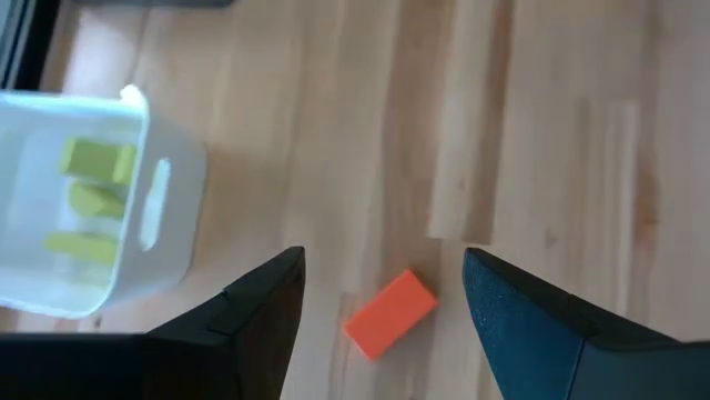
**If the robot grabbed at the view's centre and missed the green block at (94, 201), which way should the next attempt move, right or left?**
Left

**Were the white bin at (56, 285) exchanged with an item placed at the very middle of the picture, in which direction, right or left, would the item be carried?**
Left

